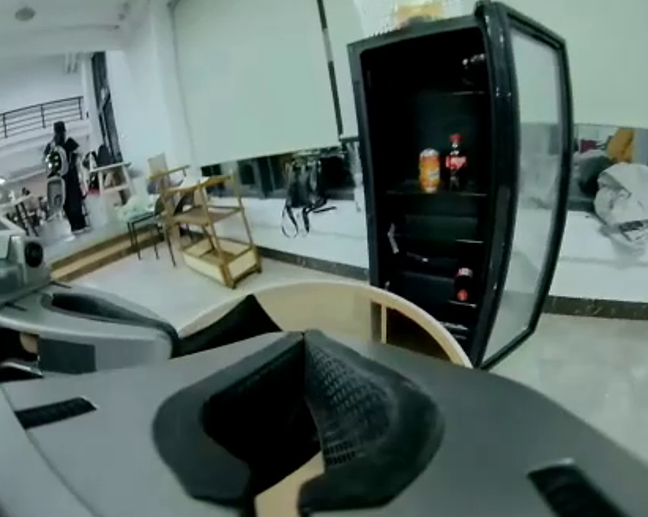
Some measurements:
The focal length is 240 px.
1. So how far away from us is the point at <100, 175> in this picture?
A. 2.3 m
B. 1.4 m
A
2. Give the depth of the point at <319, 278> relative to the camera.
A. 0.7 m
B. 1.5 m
B
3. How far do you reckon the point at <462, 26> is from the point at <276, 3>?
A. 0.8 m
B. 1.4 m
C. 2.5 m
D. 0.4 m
B
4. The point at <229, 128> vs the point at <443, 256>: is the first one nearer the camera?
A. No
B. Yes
A
